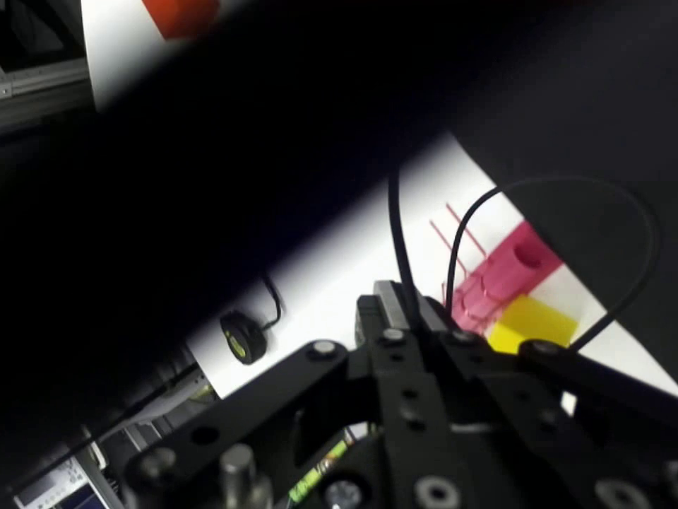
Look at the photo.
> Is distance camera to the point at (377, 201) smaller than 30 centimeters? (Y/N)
N
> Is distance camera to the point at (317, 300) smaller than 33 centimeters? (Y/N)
N
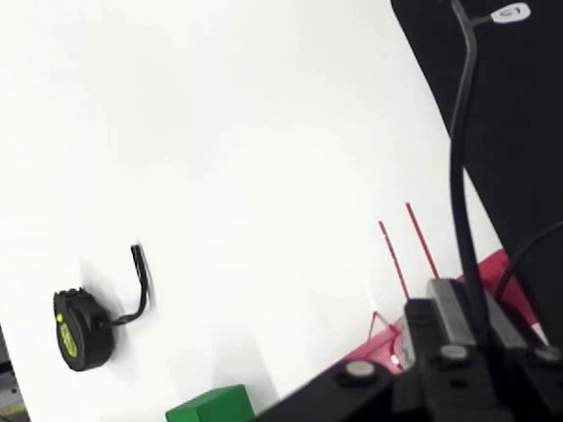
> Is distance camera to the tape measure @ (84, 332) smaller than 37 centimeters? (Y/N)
N
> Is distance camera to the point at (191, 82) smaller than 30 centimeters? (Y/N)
N
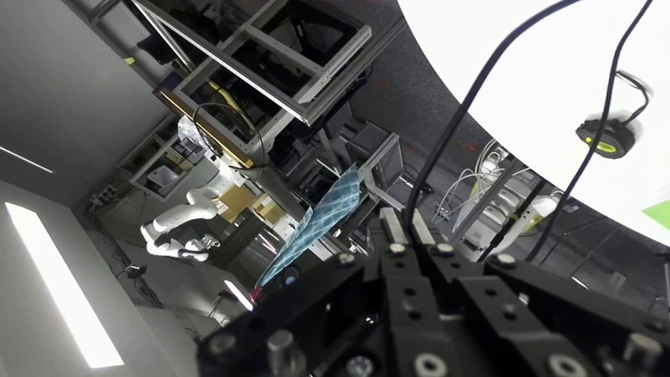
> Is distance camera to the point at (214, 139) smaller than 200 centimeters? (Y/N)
N
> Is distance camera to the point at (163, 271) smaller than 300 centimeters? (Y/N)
N
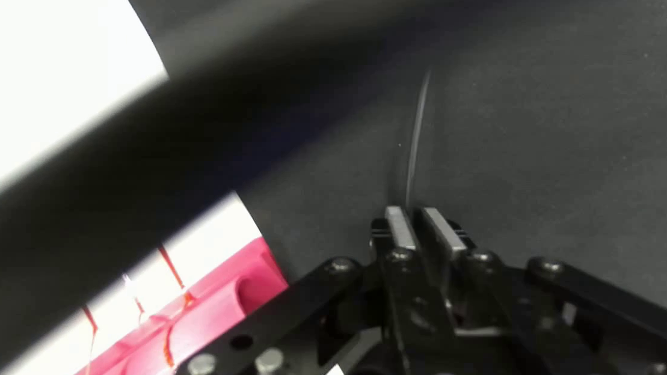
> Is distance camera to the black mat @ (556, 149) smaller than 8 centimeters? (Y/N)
N
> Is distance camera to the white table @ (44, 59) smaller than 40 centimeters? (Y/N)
Y
